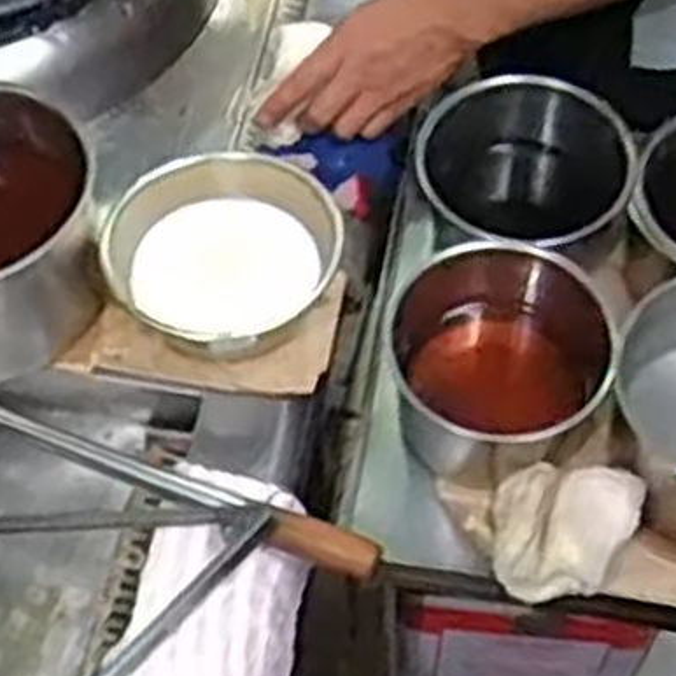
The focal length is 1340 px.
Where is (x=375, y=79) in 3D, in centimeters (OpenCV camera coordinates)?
(2.9, -19.9, 102.9)

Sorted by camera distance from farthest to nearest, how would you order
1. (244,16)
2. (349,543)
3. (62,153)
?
(244,16) → (62,153) → (349,543)

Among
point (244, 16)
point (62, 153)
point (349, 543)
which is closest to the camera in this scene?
point (349, 543)

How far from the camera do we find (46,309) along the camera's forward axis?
943mm

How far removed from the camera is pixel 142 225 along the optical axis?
0.966 metres

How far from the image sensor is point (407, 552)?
0.950 m

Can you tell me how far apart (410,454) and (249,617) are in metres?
0.177

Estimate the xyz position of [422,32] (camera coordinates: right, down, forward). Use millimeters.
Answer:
(64, -233, 1020)

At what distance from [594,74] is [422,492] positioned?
0.416 meters

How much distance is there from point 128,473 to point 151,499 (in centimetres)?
3.1

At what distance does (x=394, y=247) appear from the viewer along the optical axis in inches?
43.50

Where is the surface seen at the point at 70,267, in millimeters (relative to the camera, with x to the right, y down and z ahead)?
(-192, -51, 954)

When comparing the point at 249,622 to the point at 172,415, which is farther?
the point at 172,415

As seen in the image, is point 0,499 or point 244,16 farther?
point 244,16

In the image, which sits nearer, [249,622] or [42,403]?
[249,622]

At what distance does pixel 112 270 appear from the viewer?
0.958m

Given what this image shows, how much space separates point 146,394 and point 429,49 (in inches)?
13.43

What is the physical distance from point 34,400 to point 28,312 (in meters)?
0.114

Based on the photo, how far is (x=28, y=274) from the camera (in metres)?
0.921

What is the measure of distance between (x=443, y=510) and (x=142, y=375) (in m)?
0.239

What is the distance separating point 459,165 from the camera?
110.1 centimetres

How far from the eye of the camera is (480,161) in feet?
3.586

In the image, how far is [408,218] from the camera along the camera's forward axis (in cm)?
108.8
